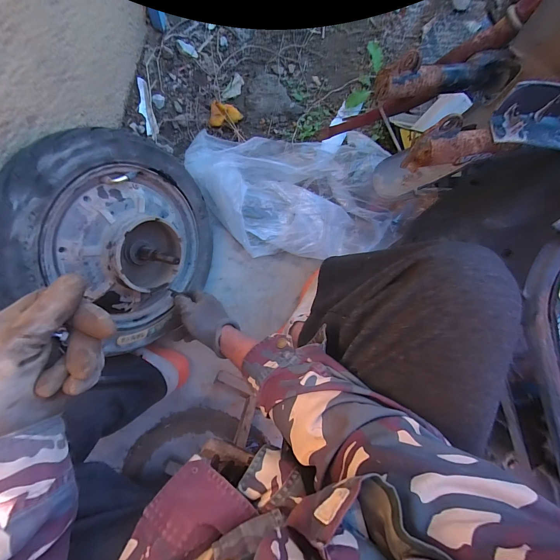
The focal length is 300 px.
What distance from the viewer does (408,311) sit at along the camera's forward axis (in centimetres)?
30.5

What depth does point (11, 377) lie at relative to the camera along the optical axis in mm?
213

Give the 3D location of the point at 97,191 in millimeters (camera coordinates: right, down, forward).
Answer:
(-270, -130, 449)

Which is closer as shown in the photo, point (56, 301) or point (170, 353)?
point (56, 301)

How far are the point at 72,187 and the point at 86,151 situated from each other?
0.171ft

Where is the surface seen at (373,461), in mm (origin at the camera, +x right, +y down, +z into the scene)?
(77, 149, 250)

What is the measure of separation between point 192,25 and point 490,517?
0.981 meters

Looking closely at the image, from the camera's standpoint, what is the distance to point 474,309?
0.881ft

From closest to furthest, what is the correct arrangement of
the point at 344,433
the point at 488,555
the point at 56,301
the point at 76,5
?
the point at 488,555, the point at 56,301, the point at 344,433, the point at 76,5

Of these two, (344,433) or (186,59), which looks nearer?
(344,433)

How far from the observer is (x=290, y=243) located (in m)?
0.678

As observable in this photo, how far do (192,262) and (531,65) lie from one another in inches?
24.82

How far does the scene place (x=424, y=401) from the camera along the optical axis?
0.293m

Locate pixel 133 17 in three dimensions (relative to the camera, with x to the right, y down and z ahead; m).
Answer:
(-0.298, -0.534, 0.619)

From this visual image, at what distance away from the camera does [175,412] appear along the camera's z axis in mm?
701

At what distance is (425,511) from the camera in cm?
20.1

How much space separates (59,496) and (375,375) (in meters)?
0.301

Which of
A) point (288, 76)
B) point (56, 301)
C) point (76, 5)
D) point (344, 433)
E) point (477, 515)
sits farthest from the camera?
point (288, 76)

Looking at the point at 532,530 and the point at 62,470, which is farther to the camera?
the point at 62,470

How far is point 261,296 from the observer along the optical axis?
725 millimetres

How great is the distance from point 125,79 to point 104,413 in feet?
2.203

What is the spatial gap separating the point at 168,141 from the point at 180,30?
0.850ft

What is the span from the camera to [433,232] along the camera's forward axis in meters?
0.552
